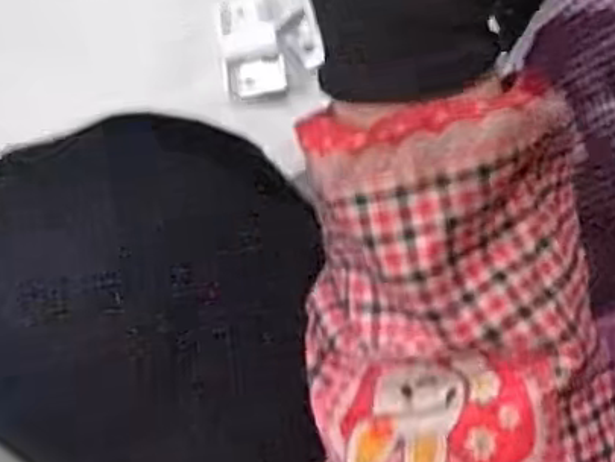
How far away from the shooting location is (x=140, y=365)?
42.5cm

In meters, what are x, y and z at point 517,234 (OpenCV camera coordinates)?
(0.071, 0.001, 0.286)

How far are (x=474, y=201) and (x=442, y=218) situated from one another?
1.2 centimetres

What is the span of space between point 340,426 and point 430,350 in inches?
1.98

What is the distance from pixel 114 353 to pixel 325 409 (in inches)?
5.34

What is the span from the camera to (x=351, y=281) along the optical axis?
29.8cm

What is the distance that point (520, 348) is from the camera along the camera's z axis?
0.900 ft

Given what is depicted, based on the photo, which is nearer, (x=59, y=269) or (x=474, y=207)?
(x=474, y=207)

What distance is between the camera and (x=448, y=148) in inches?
10.40

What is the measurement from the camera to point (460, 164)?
26.4cm

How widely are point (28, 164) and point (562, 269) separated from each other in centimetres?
22.9

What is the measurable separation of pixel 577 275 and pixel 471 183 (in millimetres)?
63

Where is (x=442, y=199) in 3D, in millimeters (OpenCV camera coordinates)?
(43, -10, 266)

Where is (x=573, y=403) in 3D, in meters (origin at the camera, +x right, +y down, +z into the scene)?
(0.093, 0.060, 0.297)

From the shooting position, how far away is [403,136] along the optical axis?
262 mm

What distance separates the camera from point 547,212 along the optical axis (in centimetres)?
29.7

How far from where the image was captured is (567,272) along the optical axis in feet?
0.958

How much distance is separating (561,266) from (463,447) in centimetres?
6.9

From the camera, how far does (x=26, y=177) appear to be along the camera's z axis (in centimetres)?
37.8
